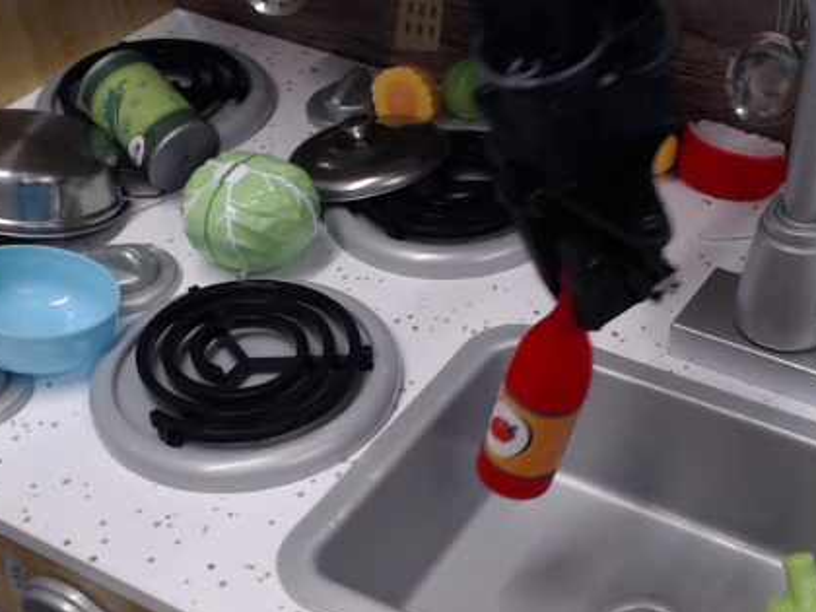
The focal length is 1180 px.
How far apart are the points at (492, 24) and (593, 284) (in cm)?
9.2
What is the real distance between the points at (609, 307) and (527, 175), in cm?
6.0
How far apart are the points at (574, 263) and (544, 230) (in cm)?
3.5
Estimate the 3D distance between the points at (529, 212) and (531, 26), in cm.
8.6
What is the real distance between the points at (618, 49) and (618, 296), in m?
0.093
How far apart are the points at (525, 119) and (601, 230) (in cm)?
4.2
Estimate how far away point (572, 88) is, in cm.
34.8
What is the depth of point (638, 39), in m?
0.350
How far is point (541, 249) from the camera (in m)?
0.422
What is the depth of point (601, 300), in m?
0.400
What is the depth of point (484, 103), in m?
0.405
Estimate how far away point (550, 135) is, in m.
0.354
